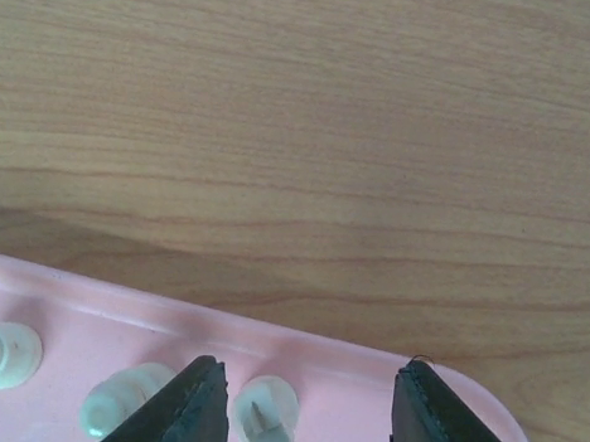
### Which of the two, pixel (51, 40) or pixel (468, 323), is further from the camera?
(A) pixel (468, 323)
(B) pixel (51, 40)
(B) pixel (51, 40)

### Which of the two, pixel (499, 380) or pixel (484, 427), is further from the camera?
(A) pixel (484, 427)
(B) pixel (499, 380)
(B) pixel (499, 380)

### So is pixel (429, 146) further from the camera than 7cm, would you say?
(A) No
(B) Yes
(B) Yes

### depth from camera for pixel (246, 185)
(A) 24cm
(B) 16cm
(B) 16cm

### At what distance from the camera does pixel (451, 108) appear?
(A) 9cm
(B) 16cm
(B) 16cm

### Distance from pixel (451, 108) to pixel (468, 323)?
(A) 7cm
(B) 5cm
(A) 7cm

